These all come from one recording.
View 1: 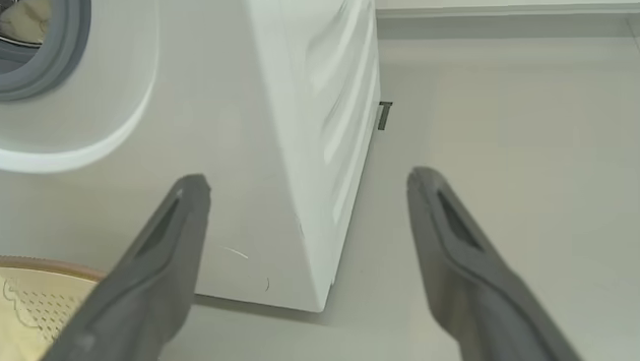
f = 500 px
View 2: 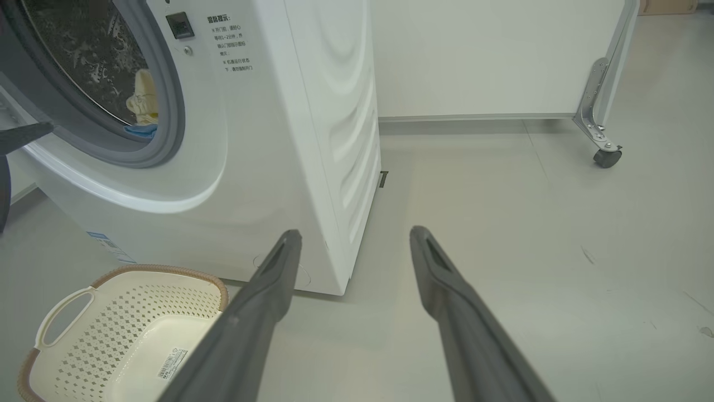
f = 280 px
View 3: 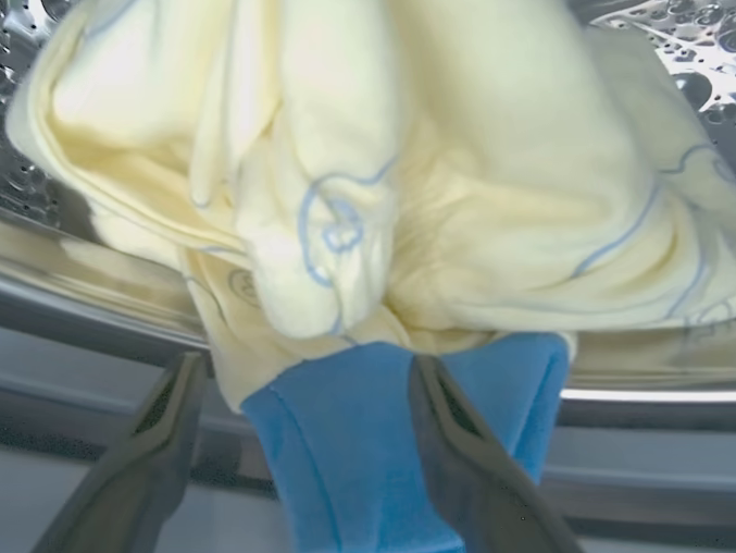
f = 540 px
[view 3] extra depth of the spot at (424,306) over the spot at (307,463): 0.022 metres
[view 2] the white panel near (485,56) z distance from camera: 0.751 metres
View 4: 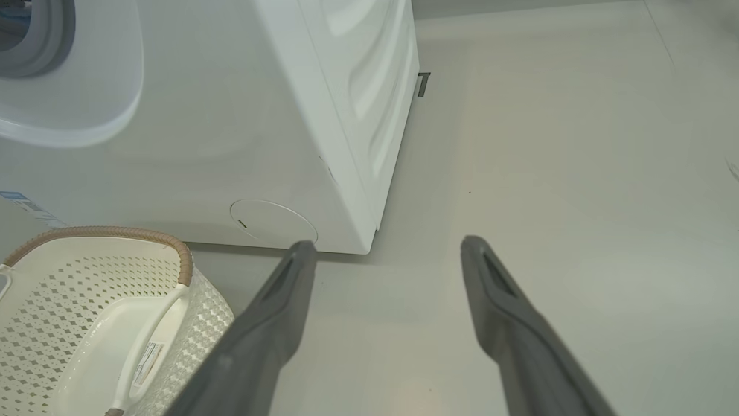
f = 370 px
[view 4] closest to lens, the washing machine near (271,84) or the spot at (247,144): the washing machine near (271,84)
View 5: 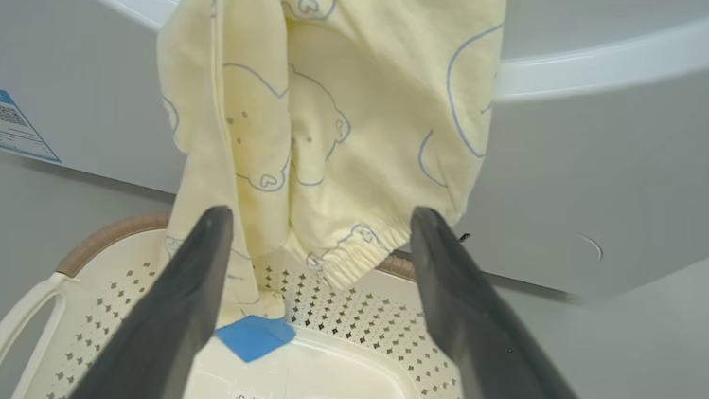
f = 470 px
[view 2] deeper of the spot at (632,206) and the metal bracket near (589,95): the metal bracket near (589,95)
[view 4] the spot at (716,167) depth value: 0.453 metres
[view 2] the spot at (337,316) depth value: 0.518 metres
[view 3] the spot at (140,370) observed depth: 0.154 metres
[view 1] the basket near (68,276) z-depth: 0.530 metres
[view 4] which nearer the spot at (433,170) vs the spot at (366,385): the spot at (366,385)
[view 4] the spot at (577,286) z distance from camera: 0.408 metres
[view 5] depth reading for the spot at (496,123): 0.254 metres
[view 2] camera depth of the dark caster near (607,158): 0.706 metres
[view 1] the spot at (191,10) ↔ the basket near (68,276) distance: 0.341 metres
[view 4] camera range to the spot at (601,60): 0.627 metres
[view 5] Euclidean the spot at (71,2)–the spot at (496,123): 0.236 metres
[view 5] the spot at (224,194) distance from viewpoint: 0.243 metres
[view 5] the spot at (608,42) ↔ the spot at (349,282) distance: 0.185 metres
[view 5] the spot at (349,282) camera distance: 0.285 metres
